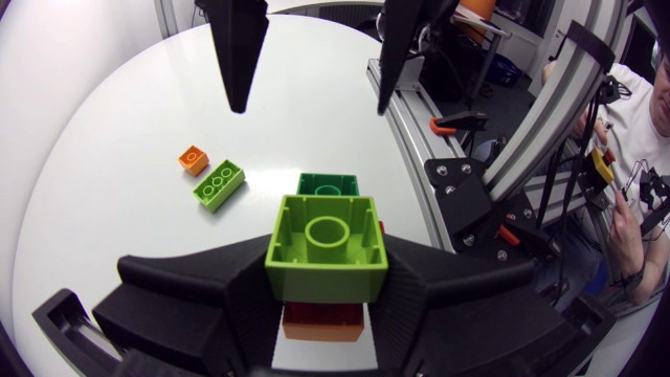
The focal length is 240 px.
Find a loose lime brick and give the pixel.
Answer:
(218, 183)

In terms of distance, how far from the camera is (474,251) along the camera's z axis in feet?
0.642

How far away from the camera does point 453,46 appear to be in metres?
1.192

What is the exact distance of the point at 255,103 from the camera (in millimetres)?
393

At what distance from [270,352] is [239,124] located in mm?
345

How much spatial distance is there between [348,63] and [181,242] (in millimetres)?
469

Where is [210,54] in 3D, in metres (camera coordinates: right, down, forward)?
(-0.299, -0.306, 0.528)

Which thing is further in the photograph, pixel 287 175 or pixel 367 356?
pixel 287 175

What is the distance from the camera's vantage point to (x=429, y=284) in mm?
40

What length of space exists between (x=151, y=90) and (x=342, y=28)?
1.874ft

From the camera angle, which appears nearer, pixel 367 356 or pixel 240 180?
pixel 367 356

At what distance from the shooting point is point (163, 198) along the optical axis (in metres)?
0.269

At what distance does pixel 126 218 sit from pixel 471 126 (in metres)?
0.521

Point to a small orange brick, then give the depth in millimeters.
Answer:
(193, 158), 293 millimeters

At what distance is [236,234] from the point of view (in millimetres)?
250

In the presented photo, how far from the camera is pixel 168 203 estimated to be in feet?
0.870

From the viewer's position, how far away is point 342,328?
0.085 metres

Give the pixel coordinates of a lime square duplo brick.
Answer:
(326,246)

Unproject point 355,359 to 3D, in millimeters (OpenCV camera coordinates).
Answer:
(30, 181, 173)

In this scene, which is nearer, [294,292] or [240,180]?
[294,292]
